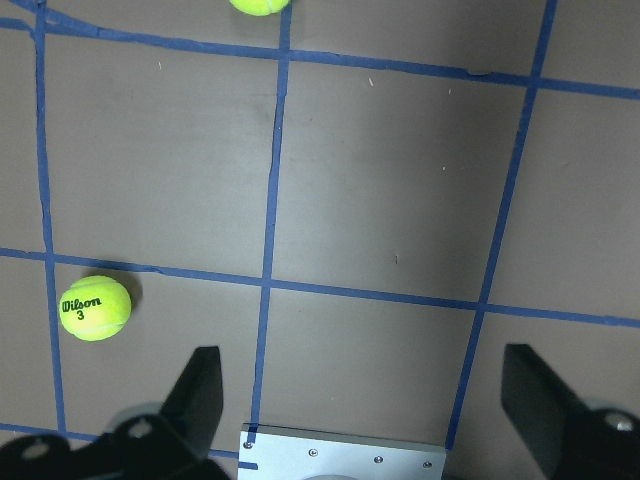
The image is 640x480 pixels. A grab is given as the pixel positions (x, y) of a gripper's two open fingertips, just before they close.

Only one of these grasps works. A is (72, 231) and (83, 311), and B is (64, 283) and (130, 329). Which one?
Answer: B

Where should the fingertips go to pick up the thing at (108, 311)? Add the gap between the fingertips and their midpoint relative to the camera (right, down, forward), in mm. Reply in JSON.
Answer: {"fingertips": [[66, 276], [129, 335]], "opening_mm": 88, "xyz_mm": [-241, 71, 489]}

